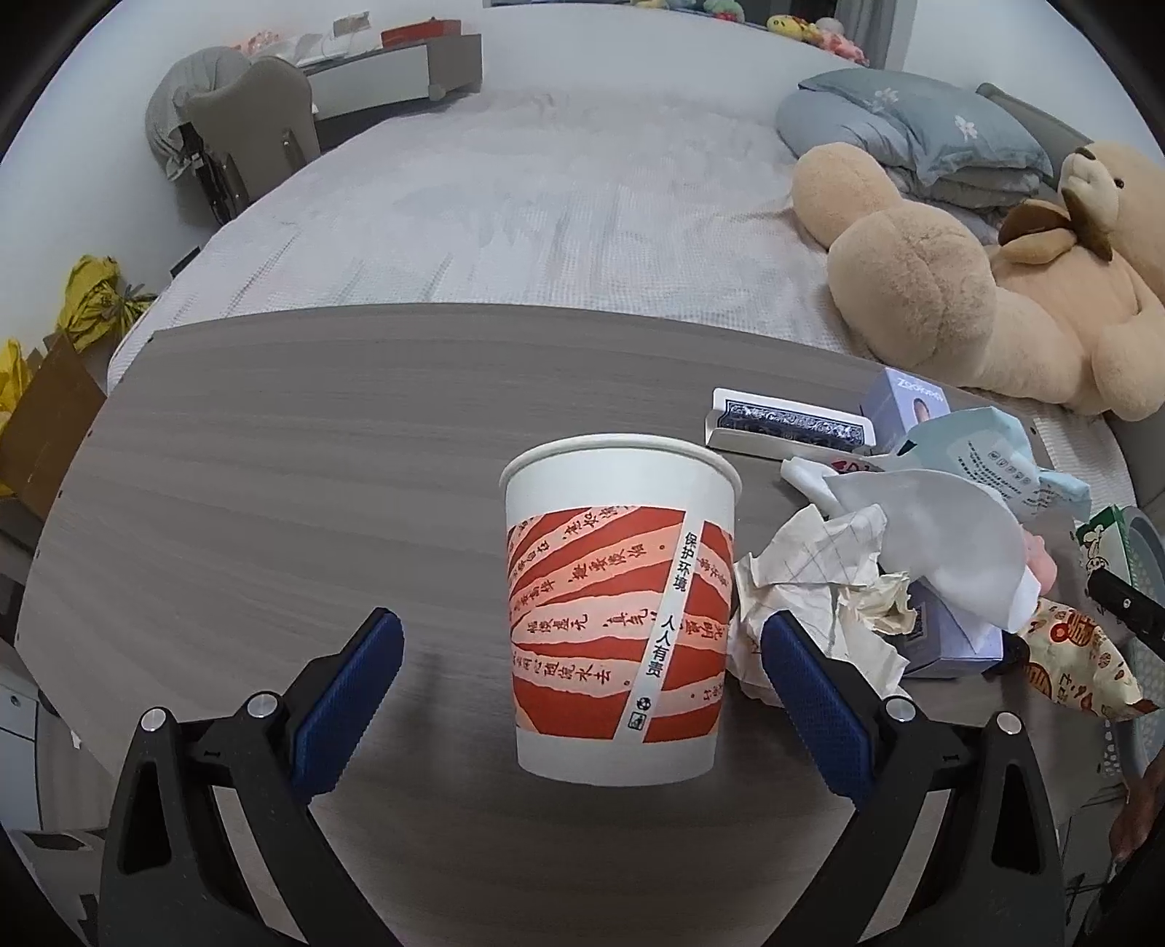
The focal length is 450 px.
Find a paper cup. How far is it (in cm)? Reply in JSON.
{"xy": [619, 605], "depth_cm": 9.4}
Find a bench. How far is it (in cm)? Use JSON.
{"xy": [292, 452], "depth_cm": 18.4}
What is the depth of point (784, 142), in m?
0.940
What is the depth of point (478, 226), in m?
0.480
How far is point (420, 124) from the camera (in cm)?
83.6
